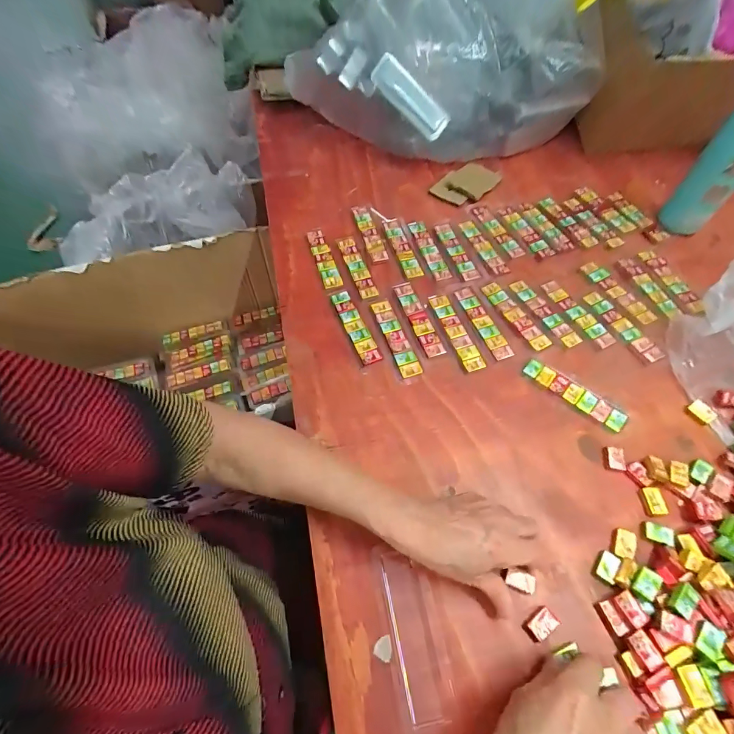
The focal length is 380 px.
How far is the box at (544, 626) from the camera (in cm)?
33.1
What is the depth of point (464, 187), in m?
0.631
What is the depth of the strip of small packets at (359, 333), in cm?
49.1
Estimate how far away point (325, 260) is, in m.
0.549
